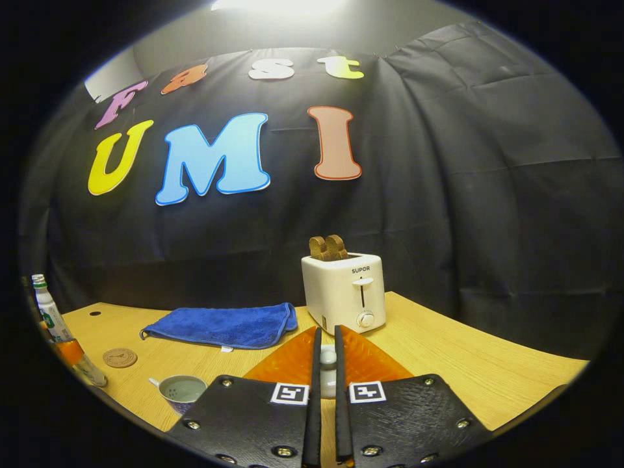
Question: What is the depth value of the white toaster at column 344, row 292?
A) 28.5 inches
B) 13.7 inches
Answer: B

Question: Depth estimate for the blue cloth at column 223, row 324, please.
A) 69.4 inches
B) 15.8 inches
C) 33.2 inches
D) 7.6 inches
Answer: B

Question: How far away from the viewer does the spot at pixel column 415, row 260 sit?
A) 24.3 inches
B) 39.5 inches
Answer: A

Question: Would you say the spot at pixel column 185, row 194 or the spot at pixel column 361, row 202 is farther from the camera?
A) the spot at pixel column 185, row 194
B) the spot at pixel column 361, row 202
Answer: B

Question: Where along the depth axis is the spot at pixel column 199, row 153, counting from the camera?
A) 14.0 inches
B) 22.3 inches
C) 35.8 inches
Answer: B

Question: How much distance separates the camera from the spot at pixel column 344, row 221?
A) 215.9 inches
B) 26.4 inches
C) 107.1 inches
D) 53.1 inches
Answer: B

